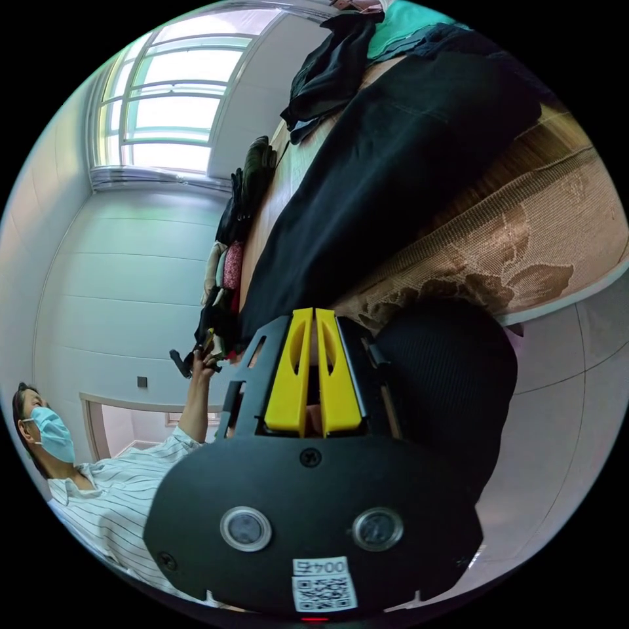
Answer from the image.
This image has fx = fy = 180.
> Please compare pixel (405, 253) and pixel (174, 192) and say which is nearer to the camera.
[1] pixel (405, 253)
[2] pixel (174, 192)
[1]
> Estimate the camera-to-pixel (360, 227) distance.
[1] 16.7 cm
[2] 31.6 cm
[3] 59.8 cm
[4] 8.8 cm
[1]
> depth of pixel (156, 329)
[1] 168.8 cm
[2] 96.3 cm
[1]
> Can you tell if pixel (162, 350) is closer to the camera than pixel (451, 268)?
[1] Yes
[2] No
[2]
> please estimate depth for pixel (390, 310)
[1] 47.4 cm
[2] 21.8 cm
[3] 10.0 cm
[2]
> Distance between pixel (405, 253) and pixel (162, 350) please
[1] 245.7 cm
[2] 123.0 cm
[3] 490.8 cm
[1]
